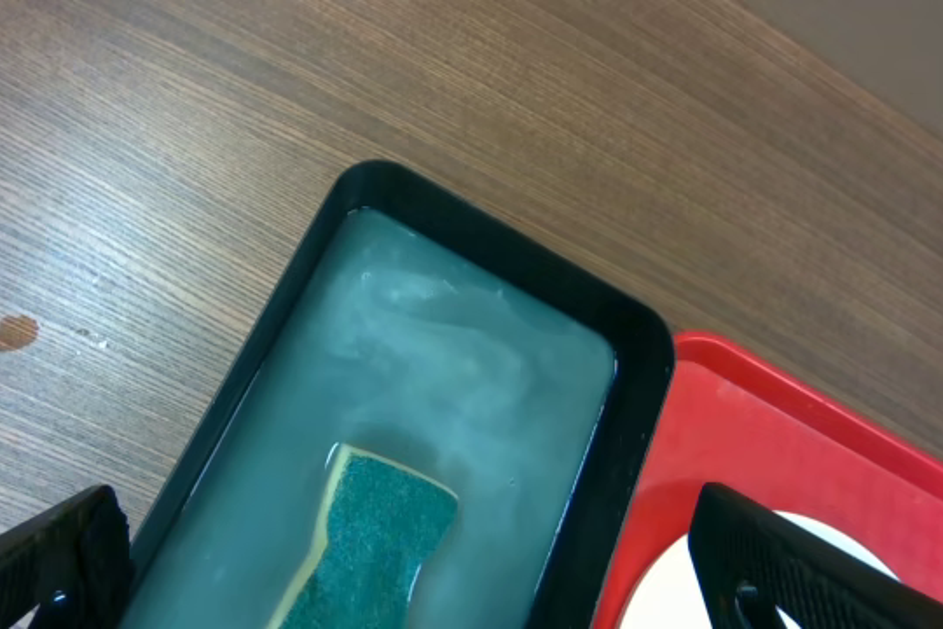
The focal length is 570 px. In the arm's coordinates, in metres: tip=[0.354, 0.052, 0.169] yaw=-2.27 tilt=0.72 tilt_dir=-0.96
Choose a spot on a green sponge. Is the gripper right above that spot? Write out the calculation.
Green sponge: at (386, 507)
Spot straight below the gripper: (318, 474)
Offset right in the image ~ 0.027 m
Offset up in the image ~ -0.012 m
Image right, in the arm's axes = (cos(yaw), sin(yaw)) = (cos(-2.27), sin(-2.27)) = (-0.644, -0.765)
Image up, in the arm's axes = (-sin(yaw), cos(yaw)) = (0.765, -0.644)
Move = offset right * image right + offset up * image up = 0.027 * (-0.644, -0.765) + (-0.012) * (0.765, -0.644) = (-0.027, -0.013) m
Target = tip + move = (0.354, 0.052) + (-0.027, -0.013) = (0.327, 0.039) m
Length of the move = sqrt((-0.027)**2 + (-0.013)**2) = 0.030 m
Lined up (within 0.02 m)? 0.030 >= 0.02, so no
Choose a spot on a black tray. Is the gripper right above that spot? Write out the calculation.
Black tray: at (379, 186)
Spot straight below the gripper: (318, 474)
Offset right in the image ~ 0.020 m
Offset up in the image ~ 0.136 m
Image right, in the arm's axes = (cos(yaw), sin(yaw)) = (cos(-2.27), sin(-2.27)) = (-0.644, -0.765)
Image up, in the arm's axes = (-sin(yaw), cos(yaw)) = (0.765, -0.644)
Move = offset right * image right + offset up * image up = 0.020 * (-0.644, -0.765) + 0.136 * (0.765, -0.644) = (0.091, -0.103) m
Target = tip + move = (0.354, 0.052) + (0.091, -0.103) = (0.445, -0.051) m
Length of the move = sqrt(0.091**2 + (-0.103)**2) = 0.137 m
Lined up (within 0.02 m)? 0.137 >= 0.02, so no
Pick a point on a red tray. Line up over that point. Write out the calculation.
Red tray: at (755, 434)
Spot straight below the gripper: (318, 474)
Offset right in the image ~ 0.249 m
Offset up in the image ~ 0.022 m
Image right, in the arm's axes = (cos(yaw), sin(yaw)) = (cos(-2.27), sin(-2.27)) = (-0.644, -0.765)
Image up, in the arm's axes = (-sin(yaw), cos(yaw)) = (0.765, -0.644)
Move = offset right * image right + offset up * image up = 0.249 * (-0.644, -0.765) + 0.022 * (0.765, -0.644) = (-0.144, -0.205) m
Target = tip + move = (0.354, 0.052) + (-0.144, -0.205) = (0.210, -0.153) m
Length of the move = sqrt((-0.144)**2 + (-0.205)**2) = 0.251 m
Lined up already (within 0.02 m)? 0.251 >= 0.02, so no
